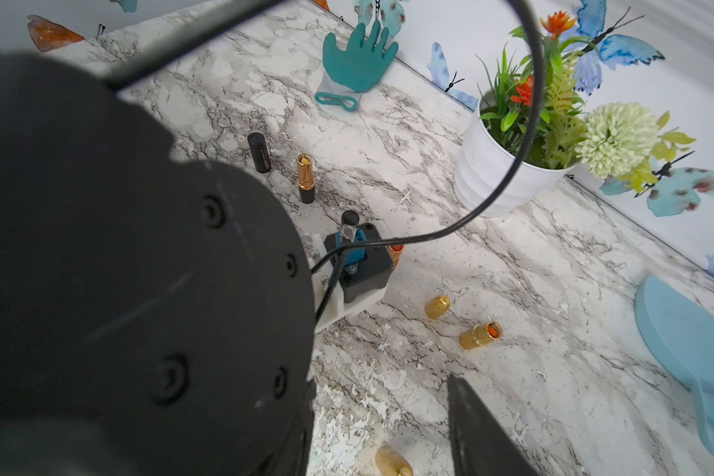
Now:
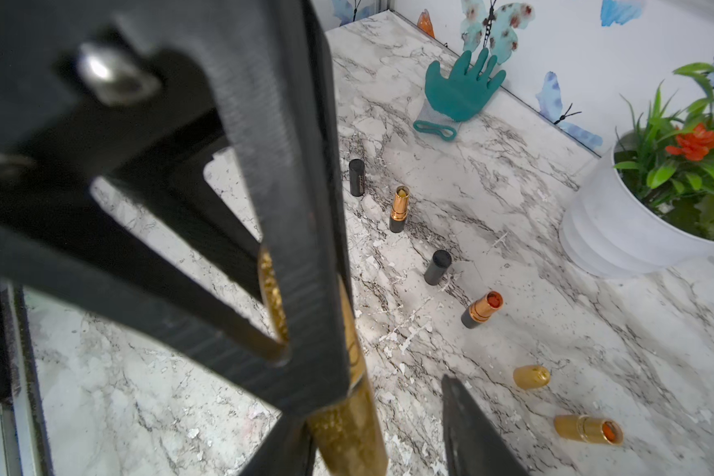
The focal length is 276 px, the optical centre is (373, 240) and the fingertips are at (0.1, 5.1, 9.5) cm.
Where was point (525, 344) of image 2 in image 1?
[432, 282]
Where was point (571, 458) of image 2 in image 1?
[474, 364]
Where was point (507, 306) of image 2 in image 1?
[415, 253]
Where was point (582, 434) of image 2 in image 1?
[477, 340]
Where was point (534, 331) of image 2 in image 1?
[439, 270]
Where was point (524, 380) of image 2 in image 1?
[433, 310]
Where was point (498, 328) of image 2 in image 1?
[409, 273]
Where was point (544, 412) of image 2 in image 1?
[451, 333]
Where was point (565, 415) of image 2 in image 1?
[466, 331]
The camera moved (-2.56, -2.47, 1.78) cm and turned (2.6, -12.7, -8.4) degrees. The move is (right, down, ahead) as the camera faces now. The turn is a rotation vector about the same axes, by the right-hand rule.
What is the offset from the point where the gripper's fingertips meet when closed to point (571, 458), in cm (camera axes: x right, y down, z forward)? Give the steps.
Same point in image 1: (474, 364)
Lens distortion: small, but non-square pixels can throw off triangulation
Depth by eye ≈ 24.6 cm
Right of the camera ≈ 17.7 cm
Down from the camera ≈ 18.3 cm
From the fingertips = (right, down, depth) - fingertips = (17.7, 18.3, 24.6) - (0.1, 5.1, 9.5) = (17.6, 13.2, 15.1) cm
Between the fingers? no
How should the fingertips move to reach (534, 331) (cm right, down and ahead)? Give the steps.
Same point in image 1: (439, 270)
Lens distortion: small
Without the rotation = (439, 270) rotated by (-2.6, 12.7, 8.4) degrees = (502, 301)
Shift in x = 502 - 534 = -32 px
Pixels from centre = 502 - 373 = 129 px
Depth = (focal length · move right - pixels from centre · move ahead) / shift = (276 · (-2.56) - 129 · 1.78) / (-32) = (-706.56 - 229.62) / (-32) = -936.18 / (-32) = 29.3 cm
Right of the camera ≈ 17.1 cm
Down from the camera ≈ 9.1 cm
From the fingertips = (right, down, depth) - fingertips = (17.1, 9.1, 29.3) - (0.1, 5.1, 9.5) = (17.0, 4.0, 19.8) cm
Between the fingers? no
